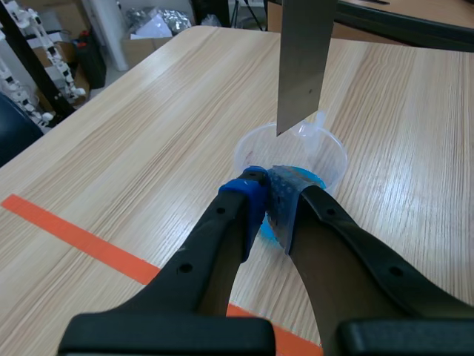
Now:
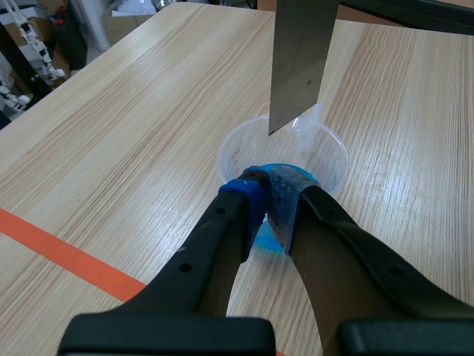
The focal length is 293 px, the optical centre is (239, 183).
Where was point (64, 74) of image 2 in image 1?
[84, 93]
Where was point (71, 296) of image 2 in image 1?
[102, 281]
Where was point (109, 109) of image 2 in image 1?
[133, 121]
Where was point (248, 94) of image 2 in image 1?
[259, 107]
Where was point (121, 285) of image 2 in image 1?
[145, 273]
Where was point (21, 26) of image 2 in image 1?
[48, 49]
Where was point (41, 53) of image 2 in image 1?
[65, 73]
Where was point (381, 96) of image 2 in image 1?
[383, 108]
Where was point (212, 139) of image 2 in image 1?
[227, 147]
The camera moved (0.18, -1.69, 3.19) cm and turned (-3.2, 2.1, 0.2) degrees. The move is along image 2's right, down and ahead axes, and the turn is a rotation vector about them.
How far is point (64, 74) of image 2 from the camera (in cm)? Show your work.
Same point in image 1: (84, 93)
Lens distortion: small
Corrected for the turn = (84, 93) rotated by (3.2, -2.1, -0.2) degrees = (66, 73)
Disparity in x = 66 - 64 = 2 px, too small to triangulate
Depth by eye ≈ 183.6 cm
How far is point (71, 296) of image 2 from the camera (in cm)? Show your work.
Same point in image 1: (102, 281)
Lens distortion: small
Corrected for the turn = (102, 281) rotated by (3.2, -2.1, -0.2) degrees = (91, 265)
Disparity in y = 265 - 296 = -31 px
Pixels from centre = 265 - 183 = 82 px
Depth = (focal length · move down - pixels from centre · move ahead) / disparity = (293 · (-1.69) - 82 · 3.19) / (-31) = (-495.17 - 261.58) / (-31) = -756.75 / (-31) = 24.4 cm
